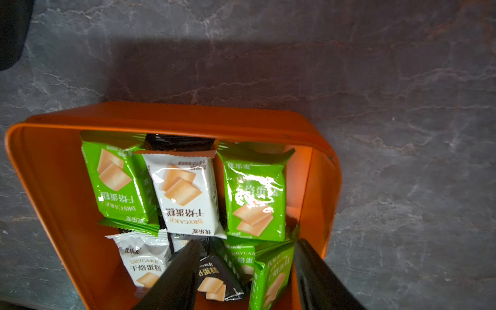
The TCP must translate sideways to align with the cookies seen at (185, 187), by 1.7 in to the left.
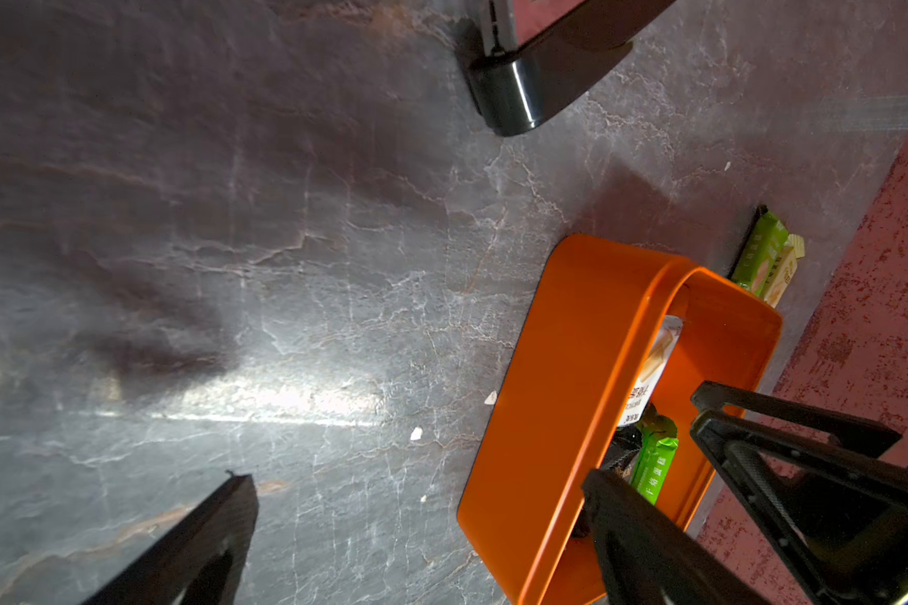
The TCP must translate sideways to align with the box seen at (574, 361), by 2.8 in to the right.
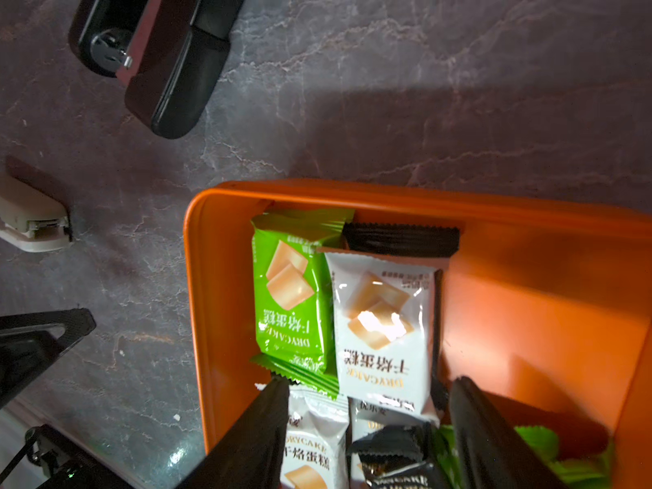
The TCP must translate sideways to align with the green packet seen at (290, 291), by 1.5 in to the left.
